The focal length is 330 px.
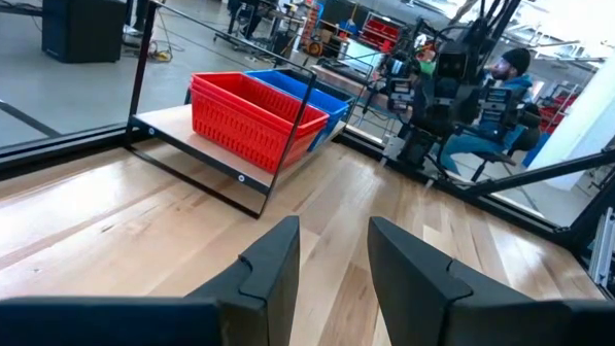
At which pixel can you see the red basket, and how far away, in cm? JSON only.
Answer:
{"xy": [251, 116], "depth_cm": 37.7}

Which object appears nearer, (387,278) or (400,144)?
(387,278)

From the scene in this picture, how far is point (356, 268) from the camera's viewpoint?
1.248 feet

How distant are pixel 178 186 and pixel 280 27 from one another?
3763 millimetres

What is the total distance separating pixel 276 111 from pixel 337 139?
30.0cm

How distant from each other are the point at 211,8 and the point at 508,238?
14.856 ft

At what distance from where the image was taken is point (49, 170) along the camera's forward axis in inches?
13.44

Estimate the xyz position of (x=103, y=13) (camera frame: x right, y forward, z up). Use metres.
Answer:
(-1.816, 2.959, 1.417)

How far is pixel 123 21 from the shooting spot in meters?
3.17

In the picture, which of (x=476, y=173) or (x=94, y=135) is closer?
(x=94, y=135)

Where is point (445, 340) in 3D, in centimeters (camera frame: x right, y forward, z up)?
(2.5, 6.0, -3.1)

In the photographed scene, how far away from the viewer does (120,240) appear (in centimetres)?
29.5

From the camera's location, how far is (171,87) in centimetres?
315.8

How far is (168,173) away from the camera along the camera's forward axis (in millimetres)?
412

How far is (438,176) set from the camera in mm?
707

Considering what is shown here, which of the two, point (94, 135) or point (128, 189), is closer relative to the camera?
point (128, 189)

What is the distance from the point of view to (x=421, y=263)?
7.3 cm

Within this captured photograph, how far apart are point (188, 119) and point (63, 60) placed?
3190mm
